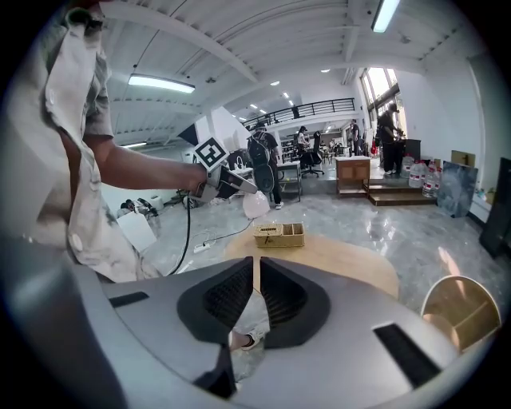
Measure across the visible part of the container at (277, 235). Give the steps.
Real span: about 30.8 cm
Opposite edges: (254, 236), (303, 234)
Span in the image = sqrt((303 - 254)^2 + (236 - 234)^2) = 49 px
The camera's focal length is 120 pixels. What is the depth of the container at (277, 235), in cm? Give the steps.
Distance = focal length * real span / span in the image = 120 * 30.8 / 49 = 75.4 cm
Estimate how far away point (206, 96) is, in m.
2.597
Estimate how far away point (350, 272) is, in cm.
44.8
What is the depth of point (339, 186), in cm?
228.7
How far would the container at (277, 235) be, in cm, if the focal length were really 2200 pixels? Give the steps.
Distance = focal length * real span / span in the image = 2200 * 30.8 / 49 = 1382.9 cm
